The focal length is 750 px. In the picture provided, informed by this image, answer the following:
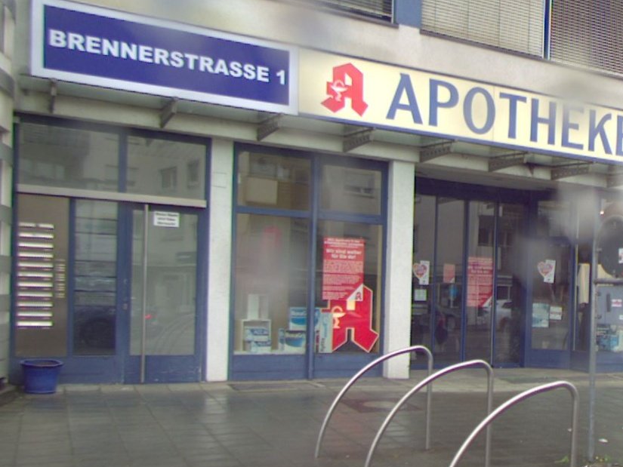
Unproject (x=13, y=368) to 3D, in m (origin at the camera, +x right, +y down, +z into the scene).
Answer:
(-3.33, 1.52, 9.30)

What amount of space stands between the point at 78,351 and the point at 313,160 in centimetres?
418

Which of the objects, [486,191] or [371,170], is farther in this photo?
[486,191]

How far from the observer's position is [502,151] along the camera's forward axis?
443 inches

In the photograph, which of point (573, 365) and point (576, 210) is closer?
point (573, 365)

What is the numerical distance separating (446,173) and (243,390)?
4.98 meters

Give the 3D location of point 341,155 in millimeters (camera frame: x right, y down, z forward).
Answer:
(446, -1042, 10714)

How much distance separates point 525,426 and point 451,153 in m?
4.82

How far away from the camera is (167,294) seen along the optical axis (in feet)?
37.3

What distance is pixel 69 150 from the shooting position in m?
11.1

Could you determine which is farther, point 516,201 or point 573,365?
point 516,201

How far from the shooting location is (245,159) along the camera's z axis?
11.6 metres

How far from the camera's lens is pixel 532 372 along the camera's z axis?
456 inches

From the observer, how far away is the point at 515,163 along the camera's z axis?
11.4 m

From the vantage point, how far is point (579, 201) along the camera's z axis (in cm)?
1255

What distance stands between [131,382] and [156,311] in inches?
74.1

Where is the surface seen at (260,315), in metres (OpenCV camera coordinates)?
(-0.65, 1.07, 10.35)

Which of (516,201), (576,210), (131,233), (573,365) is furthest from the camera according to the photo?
(576,210)

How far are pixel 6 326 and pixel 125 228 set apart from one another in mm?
1986

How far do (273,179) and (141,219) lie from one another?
2.32 meters

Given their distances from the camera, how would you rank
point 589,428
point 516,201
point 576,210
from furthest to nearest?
1. point 576,210
2. point 516,201
3. point 589,428

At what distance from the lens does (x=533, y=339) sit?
12762 mm

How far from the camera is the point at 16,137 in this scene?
946 cm
